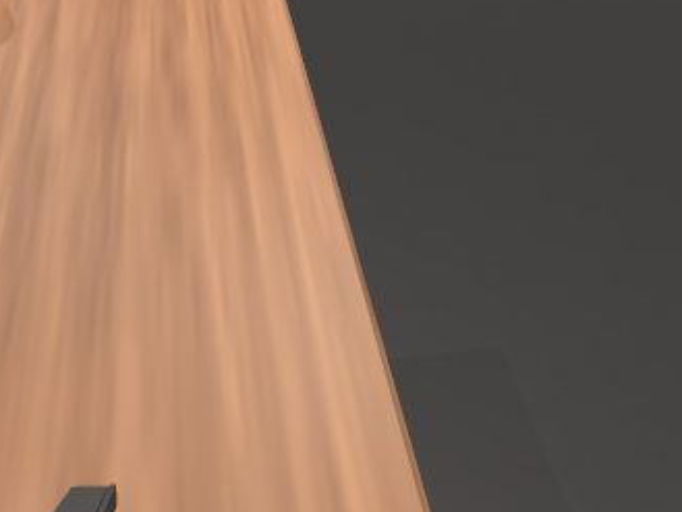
How much farther forward along the gripper's pointing direction is the point at (401, 467) than the fingertips, in cm? Just the number. 1.7
